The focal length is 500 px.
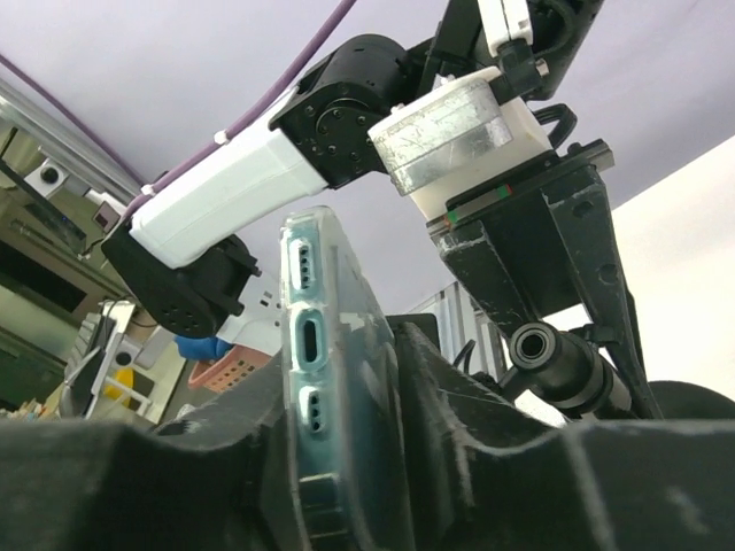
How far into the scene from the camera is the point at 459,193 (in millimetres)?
212

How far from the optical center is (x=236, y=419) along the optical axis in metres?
0.077

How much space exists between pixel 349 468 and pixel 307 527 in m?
0.012

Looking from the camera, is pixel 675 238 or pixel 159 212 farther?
pixel 675 238

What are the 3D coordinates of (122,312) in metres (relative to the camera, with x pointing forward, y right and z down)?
(0.670, -0.334, 0.051)

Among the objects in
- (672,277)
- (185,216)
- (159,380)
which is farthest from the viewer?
(159,380)

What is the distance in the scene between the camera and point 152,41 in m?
0.624

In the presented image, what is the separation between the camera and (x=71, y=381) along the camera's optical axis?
0.616 m

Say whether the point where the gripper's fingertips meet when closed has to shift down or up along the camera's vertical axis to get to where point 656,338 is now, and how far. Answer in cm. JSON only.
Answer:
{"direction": "down", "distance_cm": 4.7}

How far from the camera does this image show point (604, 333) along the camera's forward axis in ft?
0.698

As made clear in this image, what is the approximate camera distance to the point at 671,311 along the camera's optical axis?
0.516m

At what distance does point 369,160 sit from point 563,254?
0.394ft

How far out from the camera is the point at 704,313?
1.598 ft

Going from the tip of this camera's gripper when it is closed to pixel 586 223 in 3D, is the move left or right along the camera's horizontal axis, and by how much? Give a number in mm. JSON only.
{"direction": "right", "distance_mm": 91}

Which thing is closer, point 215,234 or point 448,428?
point 448,428

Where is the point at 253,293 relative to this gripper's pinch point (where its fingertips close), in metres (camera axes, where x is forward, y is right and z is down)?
(0.308, -0.102, -0.001)

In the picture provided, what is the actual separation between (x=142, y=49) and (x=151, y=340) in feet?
1.359

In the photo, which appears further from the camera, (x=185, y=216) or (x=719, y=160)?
(x=719, y=160)

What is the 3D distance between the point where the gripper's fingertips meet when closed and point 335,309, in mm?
48

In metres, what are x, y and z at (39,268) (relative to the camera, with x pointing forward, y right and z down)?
(4.661, -3.123, -0.071)

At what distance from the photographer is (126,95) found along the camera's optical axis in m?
0.669

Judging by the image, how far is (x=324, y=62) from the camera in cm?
29.7

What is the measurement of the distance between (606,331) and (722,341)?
1.109ft

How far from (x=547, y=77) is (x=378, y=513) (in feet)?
0.721

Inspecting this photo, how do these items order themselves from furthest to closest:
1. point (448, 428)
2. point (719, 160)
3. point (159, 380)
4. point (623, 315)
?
point (159, 380), point (719, 160), point (623, 315), point (448, 428)

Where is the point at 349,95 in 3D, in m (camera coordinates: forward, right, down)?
(0.263, -0.009, -0.095)

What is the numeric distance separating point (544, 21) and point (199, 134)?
57.6 cm
